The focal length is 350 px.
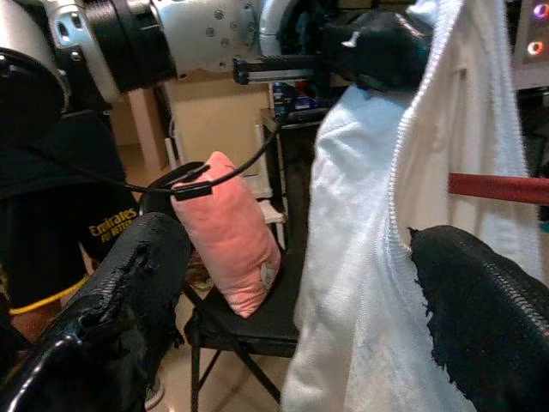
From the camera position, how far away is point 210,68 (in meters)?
0.237

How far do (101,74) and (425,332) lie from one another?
224 mm

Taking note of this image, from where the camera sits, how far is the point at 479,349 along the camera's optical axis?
0.226 ft

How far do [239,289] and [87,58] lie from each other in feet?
2.294

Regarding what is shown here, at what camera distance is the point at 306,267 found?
0.204 m

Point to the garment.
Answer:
(369,258)

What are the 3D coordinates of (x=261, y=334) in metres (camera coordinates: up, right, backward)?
(-0.304, -0.032, -0.790)

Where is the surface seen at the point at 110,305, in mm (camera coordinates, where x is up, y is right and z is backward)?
(-19, -29, -61)

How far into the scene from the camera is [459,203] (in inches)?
5.60

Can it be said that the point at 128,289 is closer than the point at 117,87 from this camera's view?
Yes

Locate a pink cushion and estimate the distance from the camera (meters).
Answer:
(228, 231), 0.813 meters

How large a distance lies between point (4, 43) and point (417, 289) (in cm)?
22.8

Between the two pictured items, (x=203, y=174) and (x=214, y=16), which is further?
(x=203, y=174)

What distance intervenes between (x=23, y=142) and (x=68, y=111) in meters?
0.034

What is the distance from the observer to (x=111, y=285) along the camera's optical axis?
0.211 ft

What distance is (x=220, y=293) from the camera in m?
0.875

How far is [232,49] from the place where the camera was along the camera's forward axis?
0.232m

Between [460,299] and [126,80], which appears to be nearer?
[460,299]

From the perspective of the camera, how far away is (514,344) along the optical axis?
0.061m
